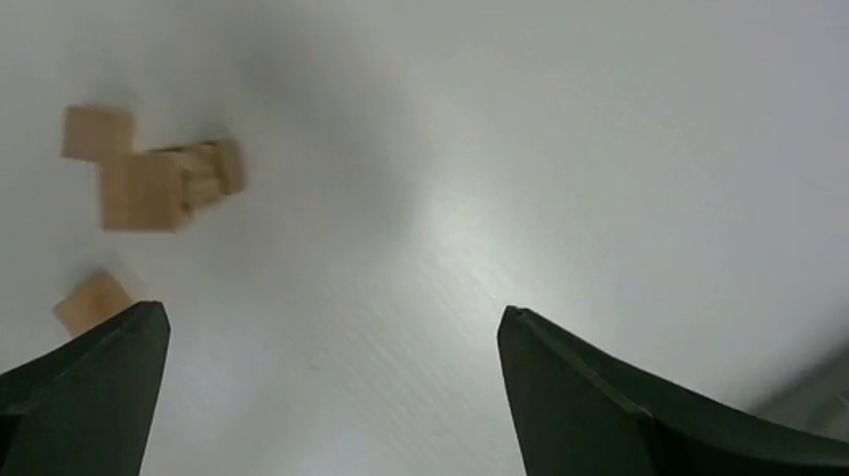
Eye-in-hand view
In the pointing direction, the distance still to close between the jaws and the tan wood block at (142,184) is 3.6 inches.
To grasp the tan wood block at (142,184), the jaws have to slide left.
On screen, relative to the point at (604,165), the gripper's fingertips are lower.
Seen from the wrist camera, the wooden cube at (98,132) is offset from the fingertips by 5.2 inches left.
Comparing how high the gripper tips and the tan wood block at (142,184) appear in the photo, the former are lower.
